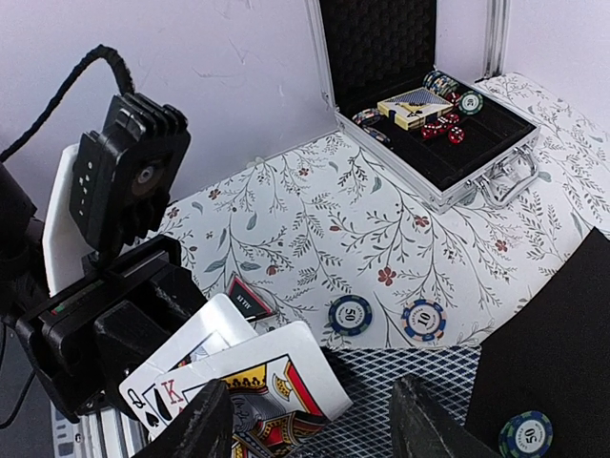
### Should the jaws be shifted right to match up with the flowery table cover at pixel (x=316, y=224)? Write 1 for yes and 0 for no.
1

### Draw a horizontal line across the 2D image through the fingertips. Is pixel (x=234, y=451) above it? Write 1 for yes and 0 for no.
0.

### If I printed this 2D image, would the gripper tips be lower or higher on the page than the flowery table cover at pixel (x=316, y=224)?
Lower.

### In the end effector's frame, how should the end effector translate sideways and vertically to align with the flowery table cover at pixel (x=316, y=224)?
11 millimeters right, then 62 millimeters down.

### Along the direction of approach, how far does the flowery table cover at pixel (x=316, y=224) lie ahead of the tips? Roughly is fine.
About 261 millimeters.

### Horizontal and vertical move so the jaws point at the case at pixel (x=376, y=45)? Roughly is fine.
96 millimeters right, then 146 millimeters up.

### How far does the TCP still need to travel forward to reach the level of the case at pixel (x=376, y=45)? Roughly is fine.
About 396 millimeters.

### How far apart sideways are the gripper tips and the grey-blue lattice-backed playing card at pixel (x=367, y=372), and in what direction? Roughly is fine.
17 millimeters right.

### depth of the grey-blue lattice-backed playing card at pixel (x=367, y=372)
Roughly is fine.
About 90 millimeters.

